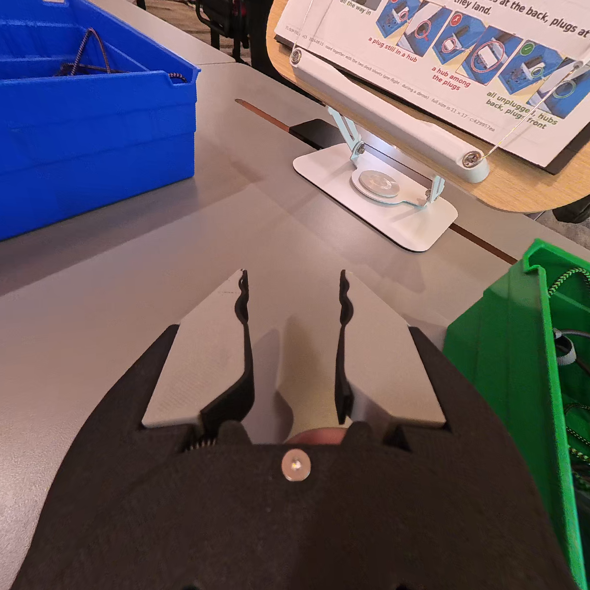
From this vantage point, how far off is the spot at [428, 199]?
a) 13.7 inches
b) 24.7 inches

a)

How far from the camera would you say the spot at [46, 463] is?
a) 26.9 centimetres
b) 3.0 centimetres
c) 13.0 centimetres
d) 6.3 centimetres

c)

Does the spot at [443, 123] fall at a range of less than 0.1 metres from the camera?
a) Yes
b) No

b)

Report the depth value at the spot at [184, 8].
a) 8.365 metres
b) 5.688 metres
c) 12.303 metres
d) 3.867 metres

d)

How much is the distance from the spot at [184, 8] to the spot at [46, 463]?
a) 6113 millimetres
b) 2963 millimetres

a)

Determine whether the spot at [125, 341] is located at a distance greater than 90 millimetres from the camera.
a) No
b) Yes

b)

